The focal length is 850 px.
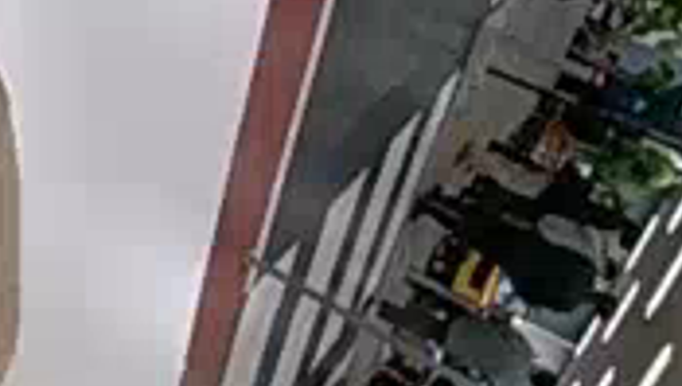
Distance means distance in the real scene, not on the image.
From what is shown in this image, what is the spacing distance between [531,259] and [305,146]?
147.77 inches

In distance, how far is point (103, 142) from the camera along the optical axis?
48.1cm

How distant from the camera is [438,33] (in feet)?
17.76

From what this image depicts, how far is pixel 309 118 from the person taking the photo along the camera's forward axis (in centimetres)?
387.7

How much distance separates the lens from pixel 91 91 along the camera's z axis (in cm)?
44.2

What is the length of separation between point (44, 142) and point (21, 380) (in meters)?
0.18

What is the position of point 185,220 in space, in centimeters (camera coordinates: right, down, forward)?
(-12.3, 2.2, 66.5)

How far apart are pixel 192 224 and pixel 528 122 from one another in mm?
8069

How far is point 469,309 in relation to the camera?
28.216 feet

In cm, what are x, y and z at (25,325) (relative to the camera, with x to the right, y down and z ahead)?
(-19.1, 8.2, 49.9)

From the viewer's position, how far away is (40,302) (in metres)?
0.50

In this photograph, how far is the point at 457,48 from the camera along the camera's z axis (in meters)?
6.10

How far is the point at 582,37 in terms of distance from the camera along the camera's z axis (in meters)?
9.43

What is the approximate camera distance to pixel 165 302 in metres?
0.71

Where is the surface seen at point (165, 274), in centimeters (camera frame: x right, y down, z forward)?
(-14.1, 6.6, 67.7)
